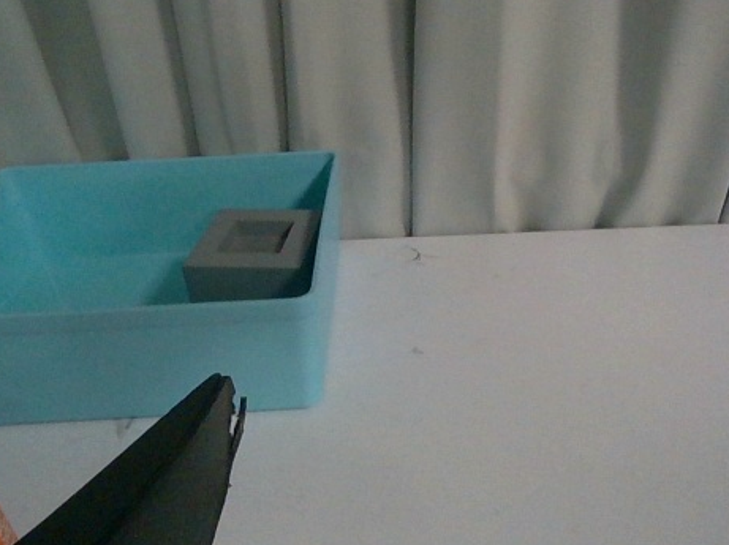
Q1. Please report the distance between the lens and the spot at (630, 81).
A1. 21.6 inches

Q2. Does this frame include the white table?
A2. yes

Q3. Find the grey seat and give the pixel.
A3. can't see any grey seat

Q4. farther from camera: the spot at (521, 411) or the spot at (696, 166)?
A4. the spot at (696, 166)

